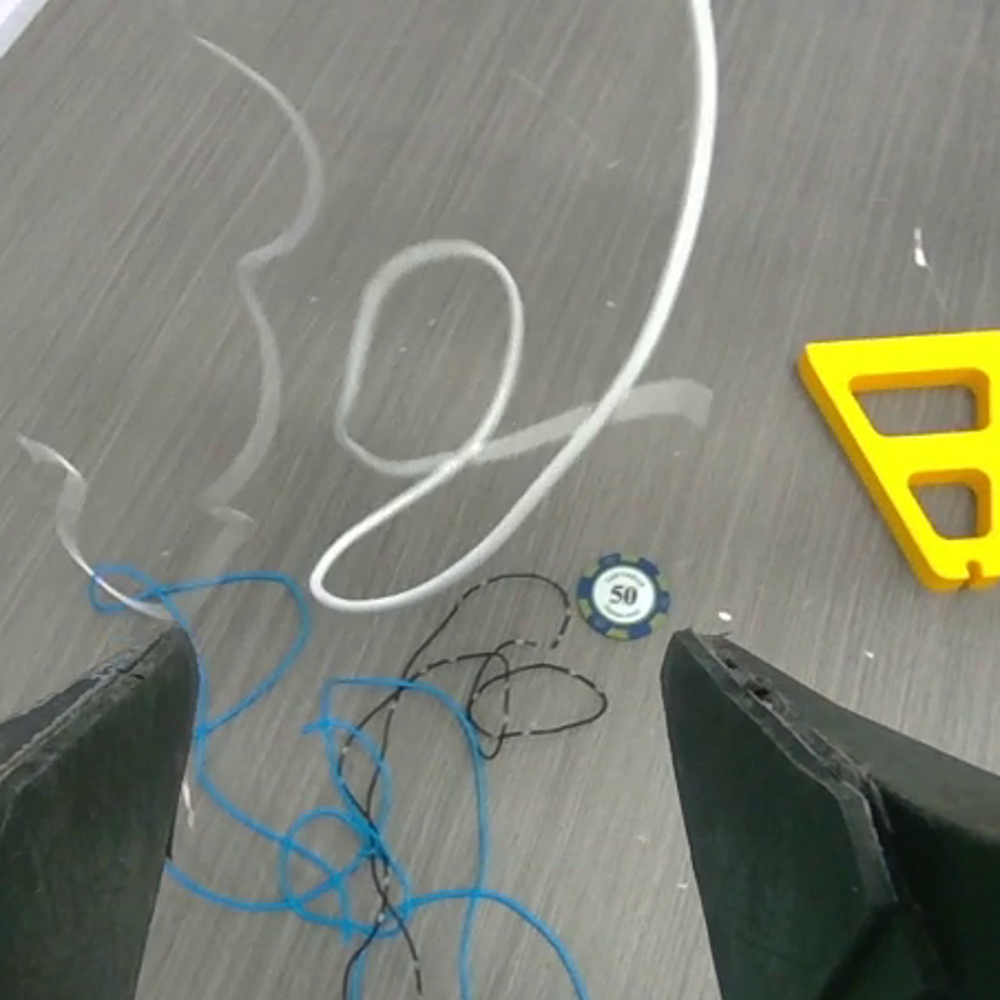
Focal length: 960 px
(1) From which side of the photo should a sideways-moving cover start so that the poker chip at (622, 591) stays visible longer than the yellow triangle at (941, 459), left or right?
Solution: Right.
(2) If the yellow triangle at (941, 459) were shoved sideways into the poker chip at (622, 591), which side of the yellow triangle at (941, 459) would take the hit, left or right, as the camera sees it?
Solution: Left.
